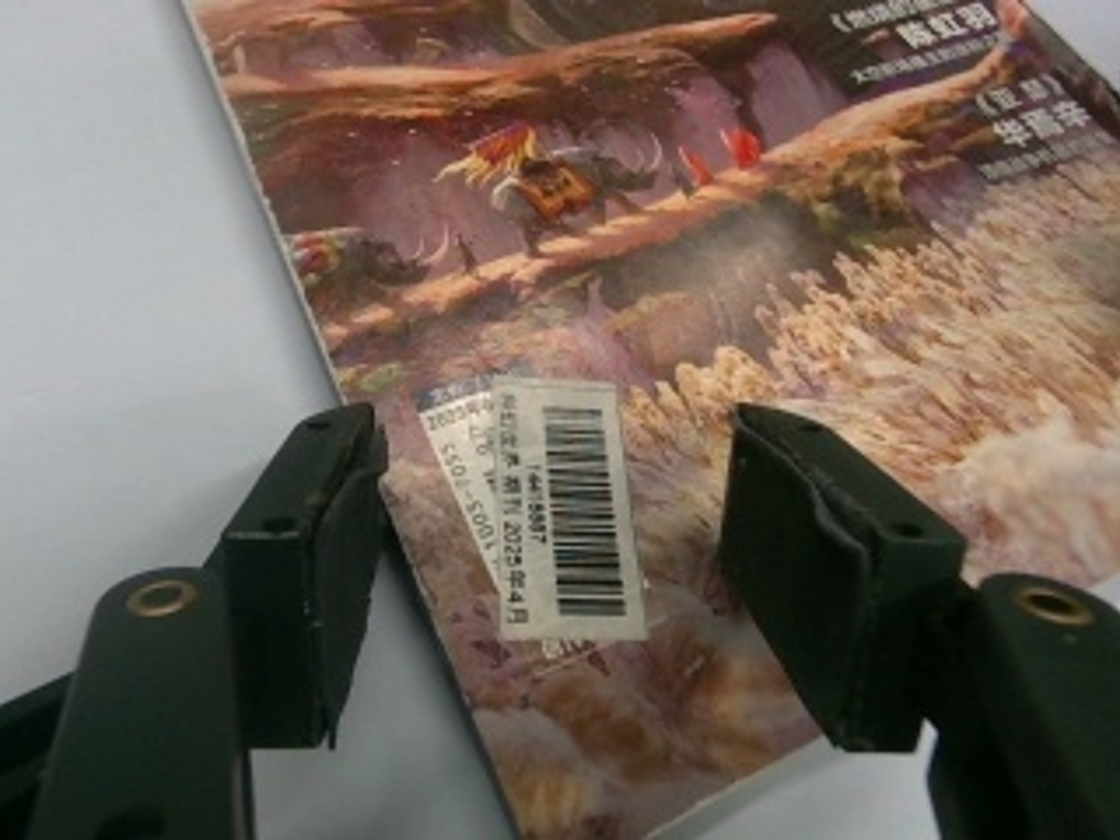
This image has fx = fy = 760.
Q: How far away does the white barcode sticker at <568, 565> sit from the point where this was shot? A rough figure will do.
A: 9 cm
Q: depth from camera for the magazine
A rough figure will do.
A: 13 cm
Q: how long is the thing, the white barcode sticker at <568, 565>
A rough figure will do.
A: 3 cm
